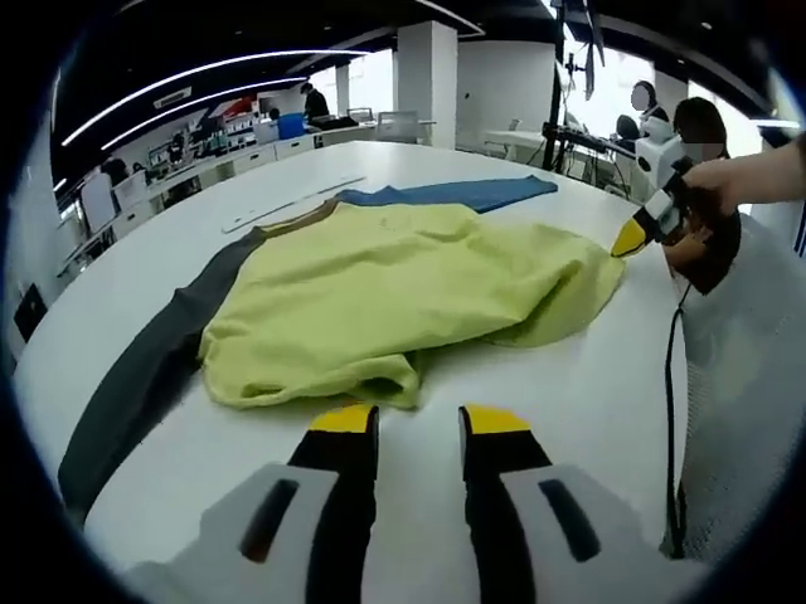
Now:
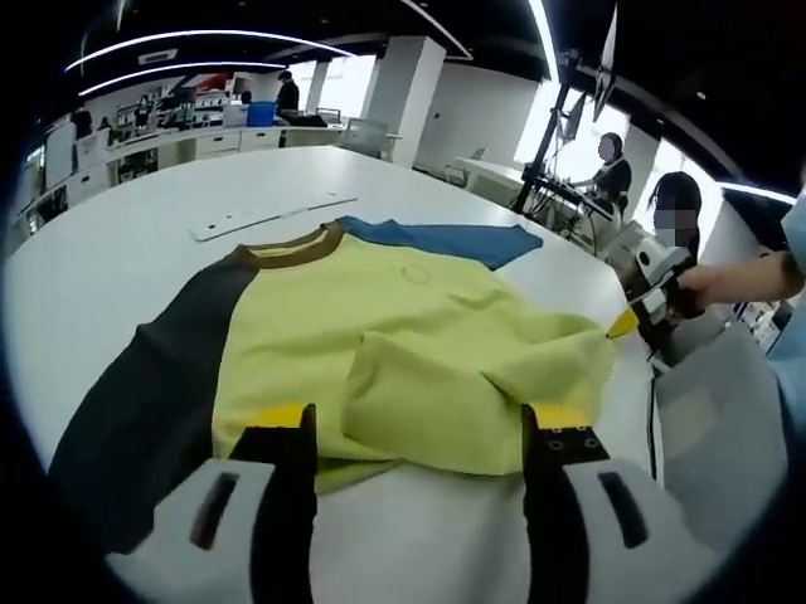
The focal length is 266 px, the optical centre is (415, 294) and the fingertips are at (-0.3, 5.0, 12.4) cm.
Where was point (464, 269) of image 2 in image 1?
[446, 212]
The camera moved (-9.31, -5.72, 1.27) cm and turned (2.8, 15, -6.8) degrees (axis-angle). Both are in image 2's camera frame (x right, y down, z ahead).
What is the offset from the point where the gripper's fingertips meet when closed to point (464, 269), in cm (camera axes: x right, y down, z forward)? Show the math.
Same point in image 1: (446, 212)
Lens distortion: small
With the camera's turn undone = (446, 212) rotated by (-2.8, -15, 6.8) degrees = (385, 226)
Disparity in x = 385 − 464 = -79 px
Pixels from centre = 385 − 415 = -30 px
Depth = (focal length × move right − pixels from centre × move ahead) ÷ disparity = (266 × (-9.31) − (-30) × 1.27) ÷ (-79) = (-2476.46 − (-38.1)) ÷ (-79) = -2438.36 ÷ (-79) = 30.9 cm
Right of the camera = (x − centre x) × depth ÷ focal length = (464 − 415) × 30.9 ÷ 266 = 5.7 cm
Down from the camera = (y − centre y) × depth ÷ focal length = (269 − 294) × 30.9 ÷ 266 = -2.9 cm
From the fingertips = (right, down, depth) − fingertips = (5.7, -2.9, 30.9) − (-0.3, 5.0, 12.4) = (6.0, -7.9, 18.5) cm
If I closed now, would that point be between the fingertips? no
